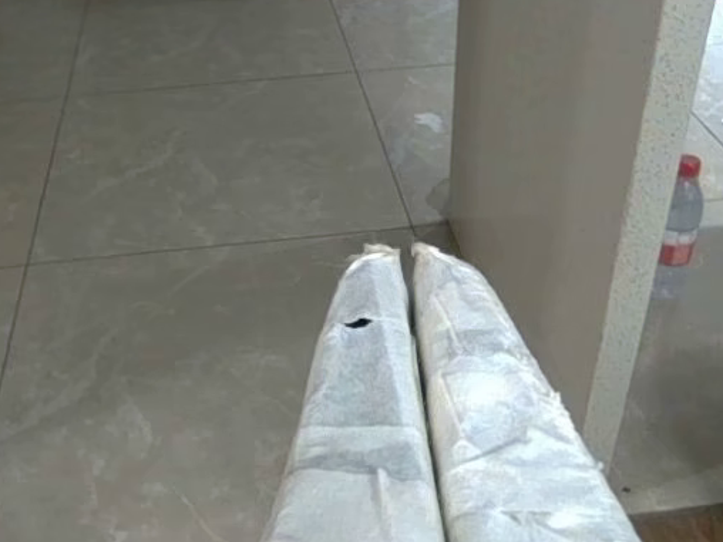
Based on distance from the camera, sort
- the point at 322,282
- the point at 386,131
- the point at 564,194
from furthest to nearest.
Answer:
the point at 386,131, the point at 322,282, the point at 564,194

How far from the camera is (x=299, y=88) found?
1927mm

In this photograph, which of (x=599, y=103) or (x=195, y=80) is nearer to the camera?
(x=599, y=103)

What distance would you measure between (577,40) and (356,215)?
2.314 feet

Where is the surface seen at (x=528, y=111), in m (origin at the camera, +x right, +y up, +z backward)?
(0.180, 0.172, -1.031)

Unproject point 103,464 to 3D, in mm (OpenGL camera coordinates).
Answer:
(-310, -232, -1080)

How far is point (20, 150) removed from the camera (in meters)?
1.720

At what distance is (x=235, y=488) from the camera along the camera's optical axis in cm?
105.2

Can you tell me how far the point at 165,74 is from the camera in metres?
1.988

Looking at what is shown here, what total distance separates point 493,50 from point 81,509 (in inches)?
28.78

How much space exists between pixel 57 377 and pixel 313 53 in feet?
3.613

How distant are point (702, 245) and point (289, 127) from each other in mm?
781

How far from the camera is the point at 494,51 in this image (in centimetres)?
113.8

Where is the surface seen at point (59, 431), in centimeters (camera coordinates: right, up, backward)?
(-37.8, -20.1, -112.4)

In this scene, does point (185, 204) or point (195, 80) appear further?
point (195, 80)

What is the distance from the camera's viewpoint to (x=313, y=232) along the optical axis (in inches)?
58.72

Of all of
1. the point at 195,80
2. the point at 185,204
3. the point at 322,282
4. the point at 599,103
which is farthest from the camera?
the point at 195,80

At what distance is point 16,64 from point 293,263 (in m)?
1.008

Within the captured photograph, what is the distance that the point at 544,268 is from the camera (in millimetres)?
1020

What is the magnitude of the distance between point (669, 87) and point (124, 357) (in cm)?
80.1

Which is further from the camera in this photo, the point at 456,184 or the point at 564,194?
the point at 456,184

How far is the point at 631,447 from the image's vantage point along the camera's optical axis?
1102 millimetres

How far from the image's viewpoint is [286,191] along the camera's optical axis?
1.591m
